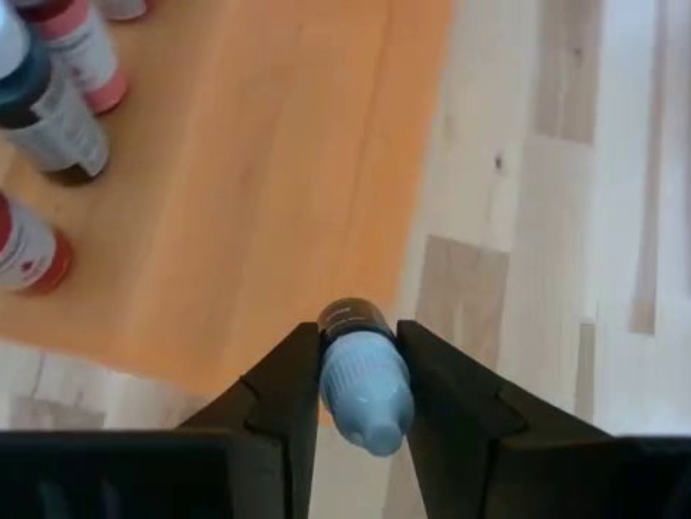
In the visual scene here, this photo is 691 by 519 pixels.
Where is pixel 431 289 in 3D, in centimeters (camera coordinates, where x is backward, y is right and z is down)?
(-24.0, 4.3, 1.5)

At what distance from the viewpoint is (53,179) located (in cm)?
20.4

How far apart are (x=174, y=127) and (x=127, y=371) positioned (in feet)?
0.395

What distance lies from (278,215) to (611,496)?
0.205 m

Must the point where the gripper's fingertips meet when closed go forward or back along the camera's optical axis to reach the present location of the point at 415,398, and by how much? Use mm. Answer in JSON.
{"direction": "back", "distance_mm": 21}

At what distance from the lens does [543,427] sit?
60 millimetres

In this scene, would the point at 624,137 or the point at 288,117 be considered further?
the point at 624,137

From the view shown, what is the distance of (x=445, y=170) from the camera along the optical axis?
0.255m

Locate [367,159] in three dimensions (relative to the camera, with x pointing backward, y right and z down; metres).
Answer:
(-0.247, 0.011, -0.053)

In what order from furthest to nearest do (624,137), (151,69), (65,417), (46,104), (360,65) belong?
1. (624,137)
2. (360,65)
3. (151,69)
4. (65,417)
5. (46,104)

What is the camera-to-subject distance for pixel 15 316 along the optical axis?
0.200 m

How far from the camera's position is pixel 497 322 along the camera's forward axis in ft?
0.797

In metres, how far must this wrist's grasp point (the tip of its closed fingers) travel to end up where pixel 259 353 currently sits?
0.119

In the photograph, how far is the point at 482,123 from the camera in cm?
26.5

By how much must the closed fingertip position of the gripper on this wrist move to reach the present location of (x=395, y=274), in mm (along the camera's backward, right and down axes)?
(-128, 21, -13)

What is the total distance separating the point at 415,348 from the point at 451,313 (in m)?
0.155

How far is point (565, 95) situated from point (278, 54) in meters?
0.168

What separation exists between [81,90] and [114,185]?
1.75 inches

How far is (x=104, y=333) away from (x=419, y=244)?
0.519ft

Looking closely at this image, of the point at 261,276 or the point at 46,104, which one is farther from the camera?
the point at 261,276

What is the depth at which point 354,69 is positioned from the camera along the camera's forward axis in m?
0.257

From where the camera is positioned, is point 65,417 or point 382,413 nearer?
point 382,413

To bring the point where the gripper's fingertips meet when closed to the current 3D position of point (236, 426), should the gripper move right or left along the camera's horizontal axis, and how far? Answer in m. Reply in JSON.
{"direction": "left", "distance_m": 0.018}

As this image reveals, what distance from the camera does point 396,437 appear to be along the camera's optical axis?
0.079 meters

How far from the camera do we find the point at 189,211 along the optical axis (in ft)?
0.734

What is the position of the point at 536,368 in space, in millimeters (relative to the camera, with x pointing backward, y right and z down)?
(-242, 97, 55)

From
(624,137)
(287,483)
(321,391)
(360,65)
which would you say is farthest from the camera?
(624,137)
